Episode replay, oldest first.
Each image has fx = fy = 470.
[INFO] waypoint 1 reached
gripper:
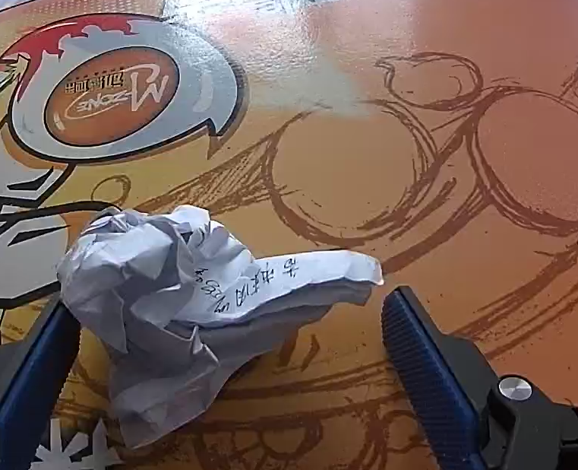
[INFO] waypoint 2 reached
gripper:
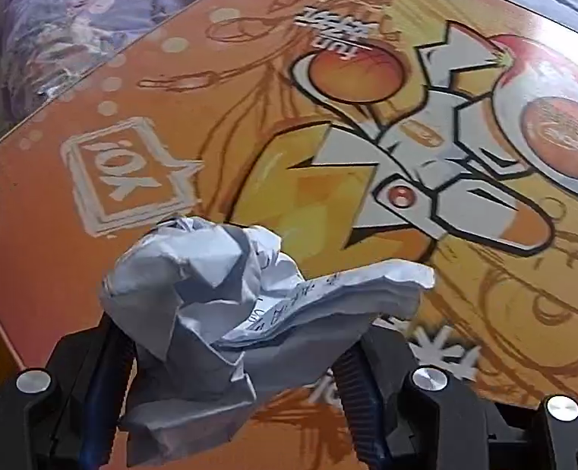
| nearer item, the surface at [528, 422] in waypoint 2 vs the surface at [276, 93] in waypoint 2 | The surface at [528, 422] in waypoint 2. |
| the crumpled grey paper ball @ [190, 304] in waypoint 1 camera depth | 4.2 inches. |
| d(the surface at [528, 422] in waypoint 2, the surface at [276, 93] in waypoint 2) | 8.8 inches. |
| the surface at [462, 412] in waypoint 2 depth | 2.9 inches. |
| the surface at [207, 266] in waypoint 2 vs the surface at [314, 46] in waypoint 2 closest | The surface at [207, 266] in waypoint 2. |
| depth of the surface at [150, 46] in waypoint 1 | 7.7 inches. |
